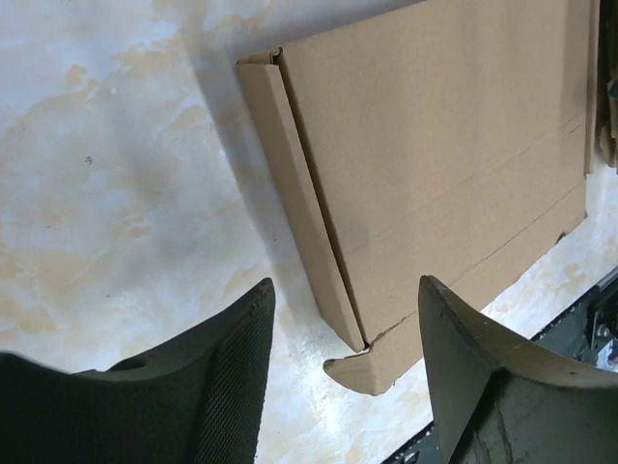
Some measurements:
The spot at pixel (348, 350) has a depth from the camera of 9.2 inches.
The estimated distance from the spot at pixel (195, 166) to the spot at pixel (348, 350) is 5.2 inches.
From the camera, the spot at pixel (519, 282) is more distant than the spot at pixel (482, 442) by 9.6 inches.
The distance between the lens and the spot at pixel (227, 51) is 6.1 inches.
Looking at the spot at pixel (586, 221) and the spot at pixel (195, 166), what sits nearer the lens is the spot at pixel (195, 166).
